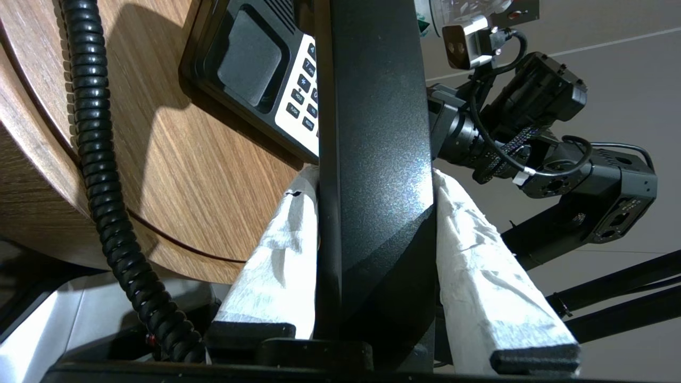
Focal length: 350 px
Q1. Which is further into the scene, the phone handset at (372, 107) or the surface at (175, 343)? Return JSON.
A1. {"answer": "surface at (175, 343)"}

